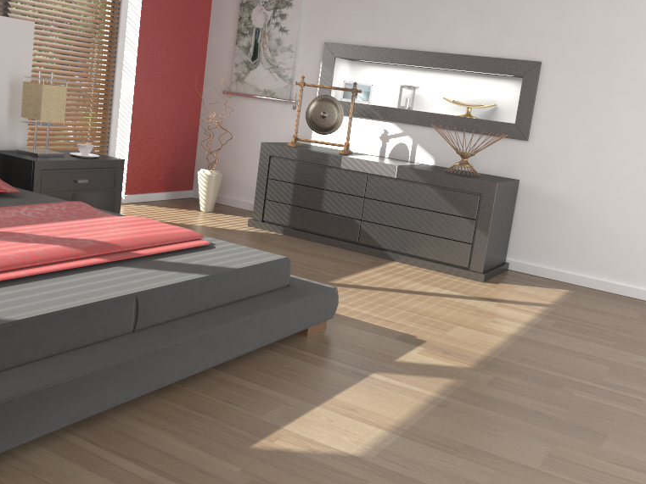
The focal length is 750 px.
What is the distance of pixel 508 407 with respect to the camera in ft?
8.74

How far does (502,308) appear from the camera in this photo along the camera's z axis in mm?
4019

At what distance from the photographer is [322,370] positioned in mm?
2769

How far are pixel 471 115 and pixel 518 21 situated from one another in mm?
693

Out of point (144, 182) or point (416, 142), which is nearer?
point (416, 142)

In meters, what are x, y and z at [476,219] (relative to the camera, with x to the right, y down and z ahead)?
(0.93, -0.14, 4.57)

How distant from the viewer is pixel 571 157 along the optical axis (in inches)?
188

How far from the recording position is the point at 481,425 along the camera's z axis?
248 centimetres

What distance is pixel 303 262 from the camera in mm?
4462

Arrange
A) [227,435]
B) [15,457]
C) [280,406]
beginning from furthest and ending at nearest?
[280,406]
[227,435]
[15,457]

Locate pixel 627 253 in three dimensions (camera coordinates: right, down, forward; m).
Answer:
(1.88, 0.07, 4.69)

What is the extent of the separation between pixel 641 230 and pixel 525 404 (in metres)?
2.37

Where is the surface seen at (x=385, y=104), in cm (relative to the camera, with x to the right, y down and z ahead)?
(47, -103, 563)

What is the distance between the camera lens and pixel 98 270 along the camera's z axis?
8.33ft

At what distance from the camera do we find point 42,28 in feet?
15.9

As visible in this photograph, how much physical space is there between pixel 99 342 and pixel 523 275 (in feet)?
11.0

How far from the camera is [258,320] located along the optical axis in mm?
2713

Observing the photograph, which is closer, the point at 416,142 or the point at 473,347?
the point at 473,347

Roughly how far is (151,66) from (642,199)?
11.6 ft

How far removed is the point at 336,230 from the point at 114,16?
2282mm

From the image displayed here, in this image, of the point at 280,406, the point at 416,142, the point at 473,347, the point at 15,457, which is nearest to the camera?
the point at 15,457

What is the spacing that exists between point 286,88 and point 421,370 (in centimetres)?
334
